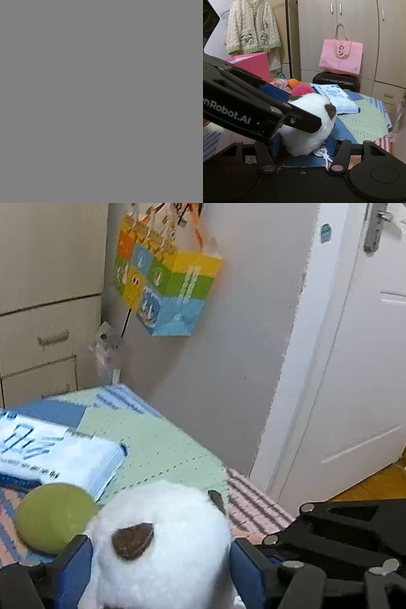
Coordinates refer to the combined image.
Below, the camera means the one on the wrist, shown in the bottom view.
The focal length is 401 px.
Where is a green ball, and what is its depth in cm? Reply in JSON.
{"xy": [56, 517], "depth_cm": 20.5}
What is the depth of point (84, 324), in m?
1.139
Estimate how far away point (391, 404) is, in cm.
109.5
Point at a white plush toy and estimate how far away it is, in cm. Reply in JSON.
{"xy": [159, 572], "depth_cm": 12.5}
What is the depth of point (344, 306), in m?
0.700
